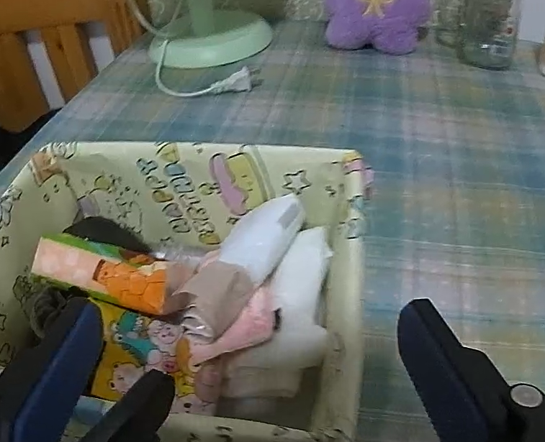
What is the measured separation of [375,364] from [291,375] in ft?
0.251

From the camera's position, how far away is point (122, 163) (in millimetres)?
247

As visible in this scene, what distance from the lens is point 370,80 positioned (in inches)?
18.63

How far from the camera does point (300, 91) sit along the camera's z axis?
46.5 centimetres

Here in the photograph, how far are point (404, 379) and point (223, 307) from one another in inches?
4.84

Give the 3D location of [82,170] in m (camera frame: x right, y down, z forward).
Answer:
(-0.118, -0.030, 0.257)

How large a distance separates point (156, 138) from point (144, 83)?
0.420 ft

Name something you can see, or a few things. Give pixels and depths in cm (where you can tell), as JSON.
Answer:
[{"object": "glass jar", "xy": [494, 8]}, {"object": "orange-green tissue pack", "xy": [101, 267], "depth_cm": 18.9}]

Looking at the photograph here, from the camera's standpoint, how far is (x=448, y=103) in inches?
17.11

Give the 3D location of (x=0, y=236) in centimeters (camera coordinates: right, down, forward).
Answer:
(-15.0, 1.1, 21.2)

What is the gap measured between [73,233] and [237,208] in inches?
3.98

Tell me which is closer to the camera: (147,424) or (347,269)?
(147,424)

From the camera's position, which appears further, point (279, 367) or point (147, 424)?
point (279, 367)

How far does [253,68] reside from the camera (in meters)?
0.514

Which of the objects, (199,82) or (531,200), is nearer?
(531,200)

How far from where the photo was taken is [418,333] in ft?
0.328

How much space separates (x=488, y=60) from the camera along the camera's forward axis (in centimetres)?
47.8

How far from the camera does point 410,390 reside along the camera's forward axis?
0.231 m
